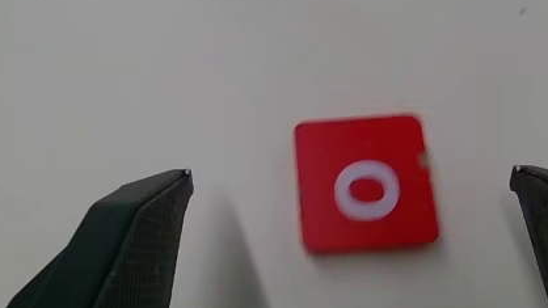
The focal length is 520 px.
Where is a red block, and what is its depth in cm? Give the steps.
Pixel: (362, 167)
Edge pixels: (361, 118), (371, 250)
Span in pixels = sqrt((371 - 361)^2 + (250 - 118)^2) = 132 px
Real span ≈ 3.2 cm
Depth = focal length * real span / span in pixels = 520 * 3.2 / 132 = 12.6 cm
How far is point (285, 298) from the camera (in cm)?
11.8
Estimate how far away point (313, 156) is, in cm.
12.4
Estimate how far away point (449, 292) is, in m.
0.115
